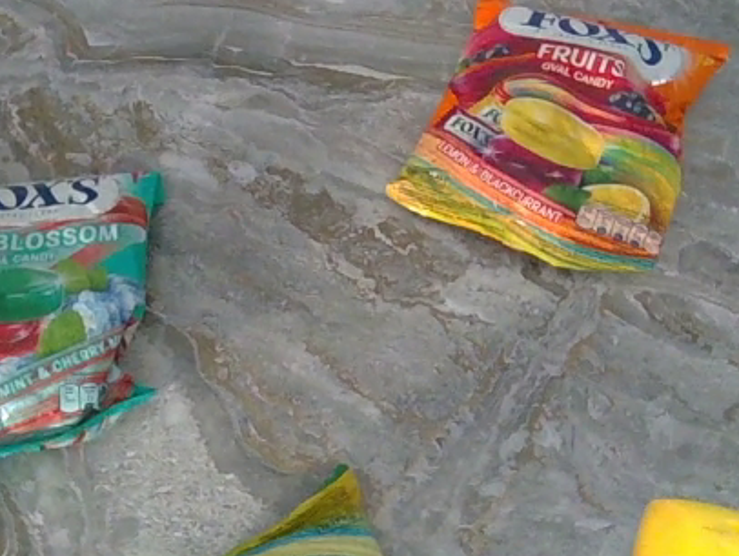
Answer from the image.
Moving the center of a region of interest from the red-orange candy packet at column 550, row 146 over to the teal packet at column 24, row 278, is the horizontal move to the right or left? Left
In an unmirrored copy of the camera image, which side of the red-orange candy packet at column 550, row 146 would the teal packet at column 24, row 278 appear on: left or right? Left
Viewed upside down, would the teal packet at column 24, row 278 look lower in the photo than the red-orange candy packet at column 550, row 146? No
